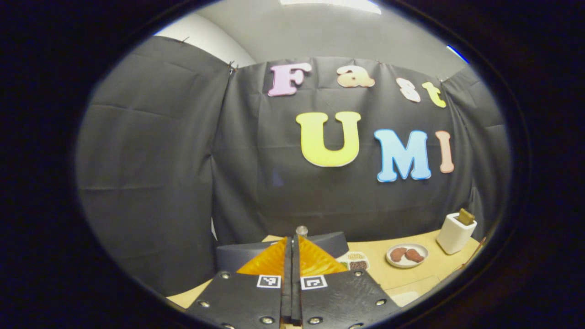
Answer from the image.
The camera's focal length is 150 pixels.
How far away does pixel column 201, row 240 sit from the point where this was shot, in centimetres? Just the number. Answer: 62.6
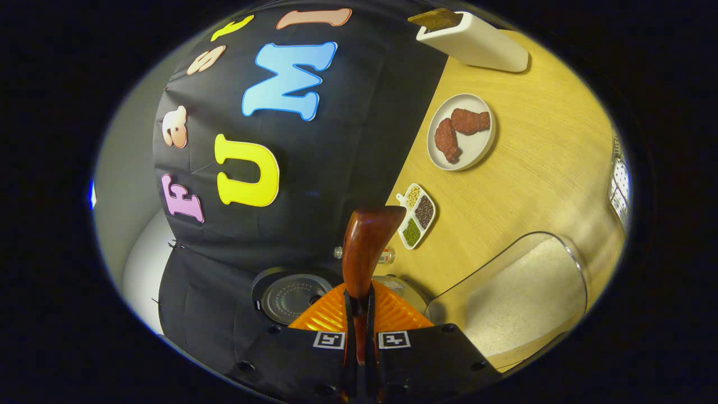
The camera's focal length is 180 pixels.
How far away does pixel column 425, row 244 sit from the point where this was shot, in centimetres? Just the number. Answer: 43.8
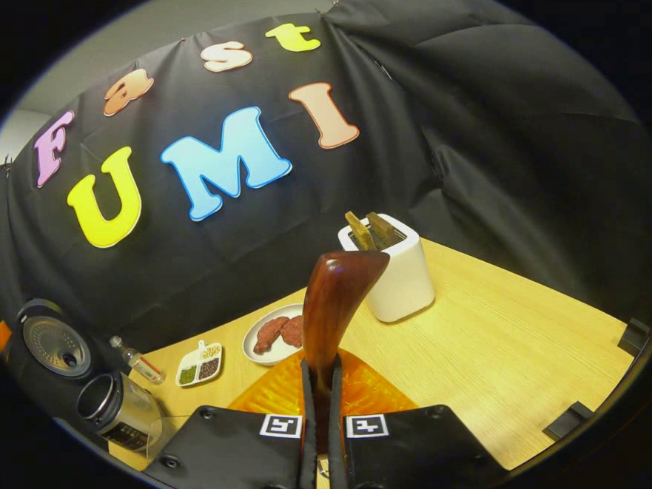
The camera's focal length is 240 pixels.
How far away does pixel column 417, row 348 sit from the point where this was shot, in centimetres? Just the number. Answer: 32.6
